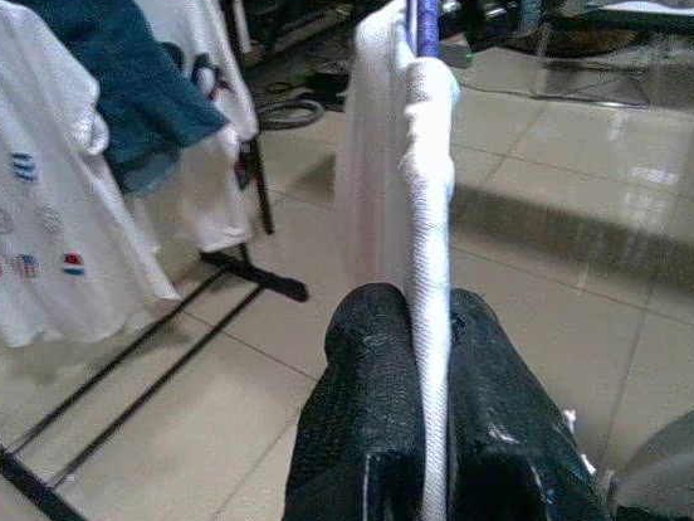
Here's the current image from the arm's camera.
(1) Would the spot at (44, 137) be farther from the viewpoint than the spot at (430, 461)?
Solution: Yes.
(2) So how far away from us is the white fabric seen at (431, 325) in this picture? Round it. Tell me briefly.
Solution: Looks like 0.07 metres.
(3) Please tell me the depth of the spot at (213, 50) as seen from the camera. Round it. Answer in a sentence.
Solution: The depth is 0.95 metres.
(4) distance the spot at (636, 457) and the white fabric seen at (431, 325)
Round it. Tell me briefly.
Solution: Looks like 0.58 metres.
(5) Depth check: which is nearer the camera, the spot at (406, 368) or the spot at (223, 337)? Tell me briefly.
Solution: The spot at (406, 368), by the look of it.
